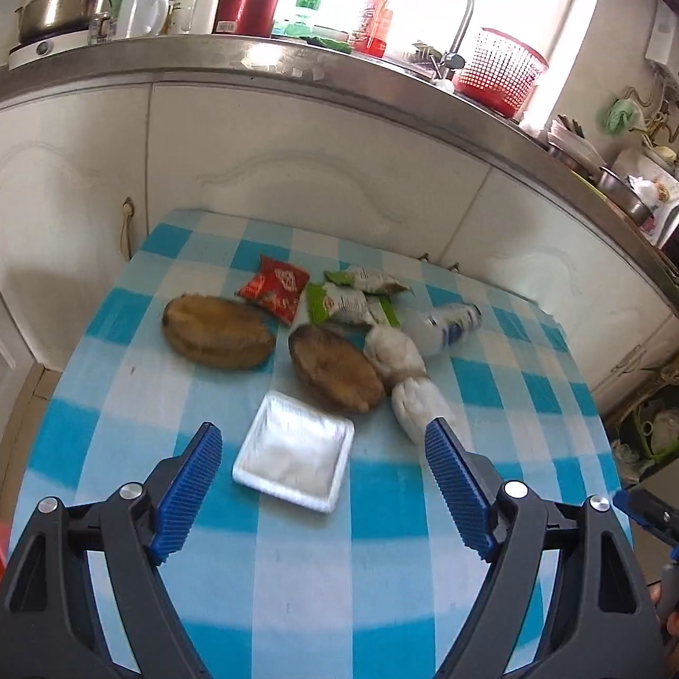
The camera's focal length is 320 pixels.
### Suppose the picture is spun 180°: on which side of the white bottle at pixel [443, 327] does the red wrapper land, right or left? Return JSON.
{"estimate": "right"}

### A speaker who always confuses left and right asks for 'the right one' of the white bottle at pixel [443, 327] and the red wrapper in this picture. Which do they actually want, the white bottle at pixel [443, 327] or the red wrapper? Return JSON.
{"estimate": "the red wrapper"}

